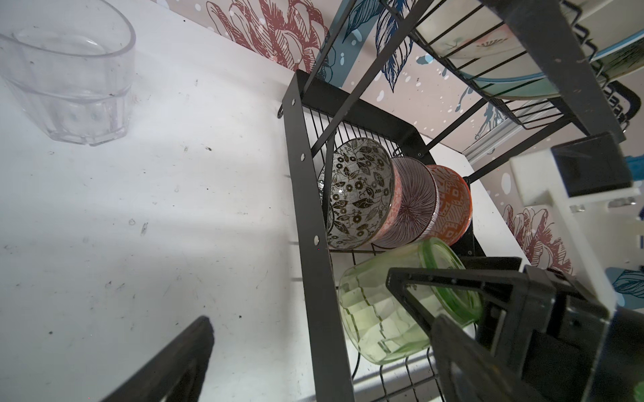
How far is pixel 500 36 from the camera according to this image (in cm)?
16.6

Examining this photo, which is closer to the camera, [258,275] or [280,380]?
[280,380]

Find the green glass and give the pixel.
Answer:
(366, 314)

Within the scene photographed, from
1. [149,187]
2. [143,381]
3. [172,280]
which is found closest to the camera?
[143,381]

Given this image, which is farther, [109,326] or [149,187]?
[149,187]

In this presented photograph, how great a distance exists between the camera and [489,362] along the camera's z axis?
0.216ft

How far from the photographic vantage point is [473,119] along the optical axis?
71.7 centimetres

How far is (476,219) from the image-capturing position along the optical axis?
22.11 inches

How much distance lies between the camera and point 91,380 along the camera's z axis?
13.9 cm

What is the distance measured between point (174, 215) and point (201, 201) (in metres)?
0.027

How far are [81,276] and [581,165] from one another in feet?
1.067

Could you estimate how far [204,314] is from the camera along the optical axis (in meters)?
0.185

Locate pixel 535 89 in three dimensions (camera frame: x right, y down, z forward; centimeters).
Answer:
(19.4, -9.0, 20.4)

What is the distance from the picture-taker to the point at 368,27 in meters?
0.477

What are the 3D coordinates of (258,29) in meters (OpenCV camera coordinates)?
(-0.121, -0.304, 0.442)

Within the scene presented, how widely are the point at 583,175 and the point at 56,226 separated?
0.346 metres

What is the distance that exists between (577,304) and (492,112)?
0.787 meters

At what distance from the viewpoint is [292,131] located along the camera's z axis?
29.2 cm
